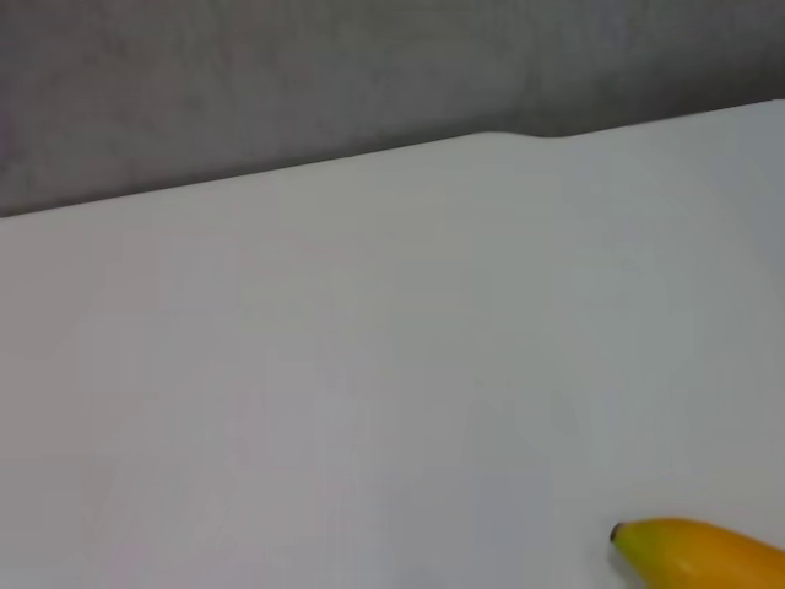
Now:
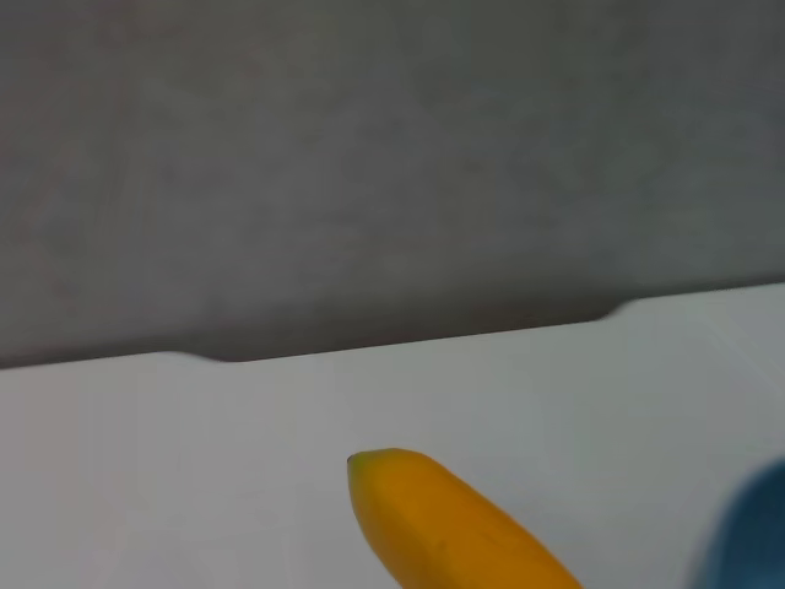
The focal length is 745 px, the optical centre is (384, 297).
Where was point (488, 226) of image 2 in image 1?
out of view
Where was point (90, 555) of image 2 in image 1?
[450, 343]
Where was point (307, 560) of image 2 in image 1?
[683, 346]
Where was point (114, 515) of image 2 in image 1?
[464, 307]
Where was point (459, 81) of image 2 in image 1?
out of view
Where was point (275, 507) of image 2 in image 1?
[632, 295]
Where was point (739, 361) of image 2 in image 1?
out of view
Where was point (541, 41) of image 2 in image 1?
out of view
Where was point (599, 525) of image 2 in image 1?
out of view
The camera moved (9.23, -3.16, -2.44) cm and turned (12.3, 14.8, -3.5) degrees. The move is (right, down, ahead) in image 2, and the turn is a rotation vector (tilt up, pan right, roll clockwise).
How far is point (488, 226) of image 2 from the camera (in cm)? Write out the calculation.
Match in image 1: out of view, so can't triangulate
Estimated depth ≈ 59.0 cm
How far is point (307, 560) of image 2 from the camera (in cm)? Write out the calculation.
Match in image 1: (683, 346)
Lens distortion: small
With the camera's turn undone = (683, 346) rotated by (-12.3, -14.8, 3.5) degrees = (475, 516)
Parallax in x = 475 - 307 = 168 px
Pixels from centre = 475 - 384 = 91 px
Depth = (focal length * move right - pixels from centre * move ahead) / parallax = (745 * 9.23 - 91 * (-2.44)) / 168 = (6876.35 - (-222.04)) / 168 = 7098.39 / 168 = 42.3 cm
